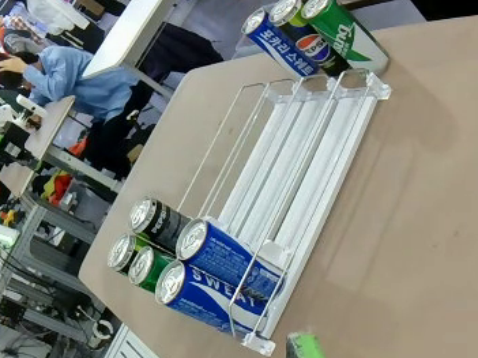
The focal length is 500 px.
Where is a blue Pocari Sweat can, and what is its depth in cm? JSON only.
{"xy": [206, 247], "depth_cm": 53.2}
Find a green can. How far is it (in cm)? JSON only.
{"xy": [149, 263], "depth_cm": 60.4}
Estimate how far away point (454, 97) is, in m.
0.51
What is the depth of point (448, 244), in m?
0.44
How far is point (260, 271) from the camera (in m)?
0.57
